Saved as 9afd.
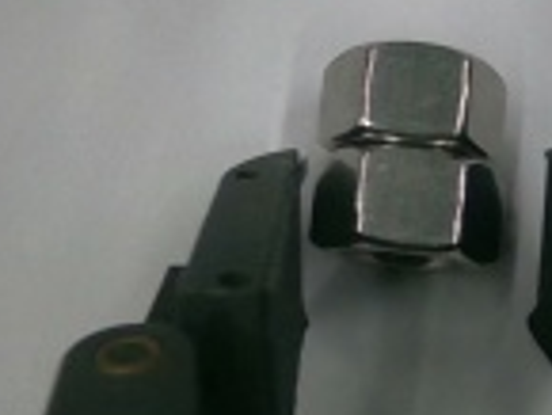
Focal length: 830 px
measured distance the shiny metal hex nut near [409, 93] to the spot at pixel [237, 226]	0.028 m
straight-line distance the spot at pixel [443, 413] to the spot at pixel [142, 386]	0.059 m
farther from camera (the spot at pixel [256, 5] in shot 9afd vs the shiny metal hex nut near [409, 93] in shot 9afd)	the spot at pixel [256, 5] in shot 9afd
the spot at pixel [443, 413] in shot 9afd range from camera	0.110 m
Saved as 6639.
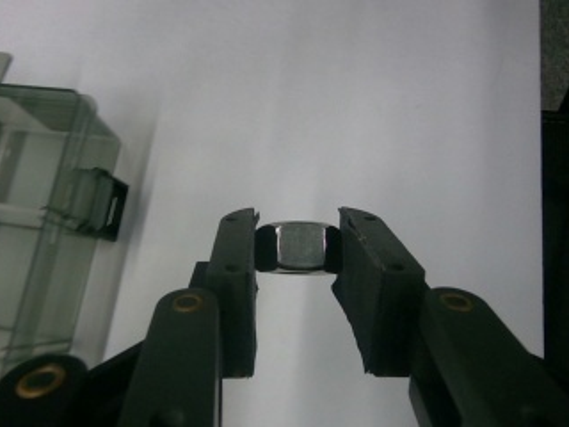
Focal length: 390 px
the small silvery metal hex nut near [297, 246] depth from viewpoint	0.084 m
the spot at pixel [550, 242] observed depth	0.253 m
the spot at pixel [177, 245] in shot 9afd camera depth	0.117 m
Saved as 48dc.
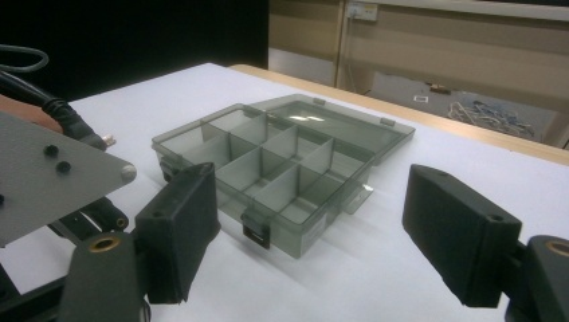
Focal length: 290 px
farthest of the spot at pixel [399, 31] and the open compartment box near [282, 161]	the spot at pixel [399, 31]
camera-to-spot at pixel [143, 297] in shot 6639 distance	0.166 m
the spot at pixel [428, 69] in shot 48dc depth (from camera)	1.533 m
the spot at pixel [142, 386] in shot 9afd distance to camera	0.063 m
